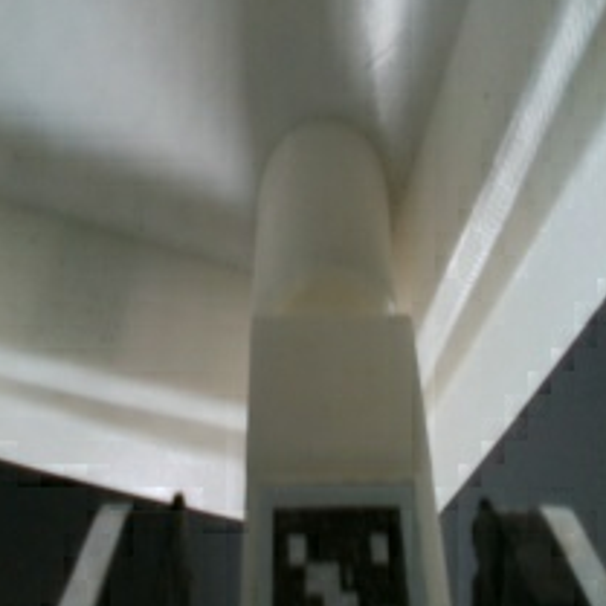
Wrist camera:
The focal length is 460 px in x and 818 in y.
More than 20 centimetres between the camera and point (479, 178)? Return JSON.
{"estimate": false}
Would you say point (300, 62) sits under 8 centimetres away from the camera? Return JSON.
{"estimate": false}
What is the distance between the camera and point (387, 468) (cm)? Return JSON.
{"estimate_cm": 6.7}
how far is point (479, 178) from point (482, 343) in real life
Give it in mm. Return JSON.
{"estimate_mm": 25}
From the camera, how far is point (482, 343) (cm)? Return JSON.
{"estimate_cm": 10.0}
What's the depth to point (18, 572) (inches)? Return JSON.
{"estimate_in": 9.1}
